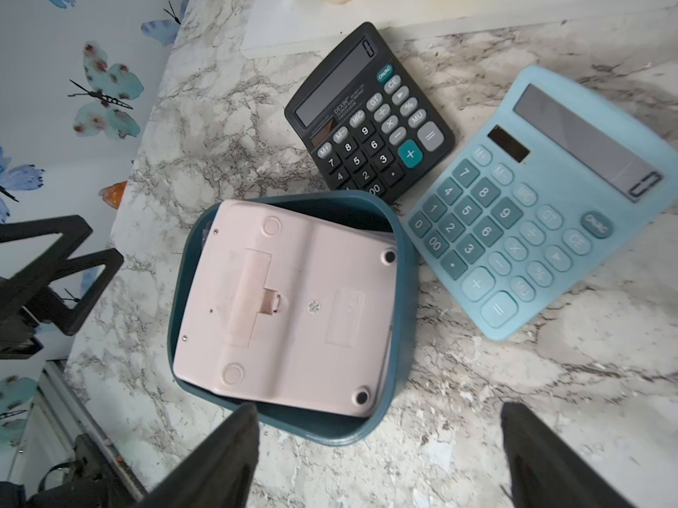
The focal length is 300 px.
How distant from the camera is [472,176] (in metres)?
0.22

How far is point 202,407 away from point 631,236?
0.43 m

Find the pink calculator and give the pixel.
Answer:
[293, 302]

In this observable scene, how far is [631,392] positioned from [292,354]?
0.681 feet

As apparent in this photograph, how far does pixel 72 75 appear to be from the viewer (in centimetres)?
56.1

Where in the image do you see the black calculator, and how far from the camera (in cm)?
[371, 116], 28.0 cm

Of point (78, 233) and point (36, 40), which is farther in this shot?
point (36, 40)

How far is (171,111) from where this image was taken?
1.798 ft

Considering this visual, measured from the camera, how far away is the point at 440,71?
0.900 feet

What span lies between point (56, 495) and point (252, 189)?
0.42 meters

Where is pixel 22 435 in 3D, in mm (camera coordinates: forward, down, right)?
(609, 302, -560)

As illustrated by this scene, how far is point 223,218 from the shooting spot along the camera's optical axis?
0.694ft

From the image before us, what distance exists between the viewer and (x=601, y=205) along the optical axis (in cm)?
16.6

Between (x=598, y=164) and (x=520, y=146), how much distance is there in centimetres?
4.9

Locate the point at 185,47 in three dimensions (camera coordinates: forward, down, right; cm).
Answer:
(56.7, -34.2, -26.7)

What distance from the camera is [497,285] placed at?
0.20 metres

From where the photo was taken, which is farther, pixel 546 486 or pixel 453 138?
pixel 453 138

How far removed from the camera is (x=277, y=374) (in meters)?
0.19

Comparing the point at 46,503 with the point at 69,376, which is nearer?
the point at 46,503

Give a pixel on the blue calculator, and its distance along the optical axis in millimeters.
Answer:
(546, 205), 184 millimeters
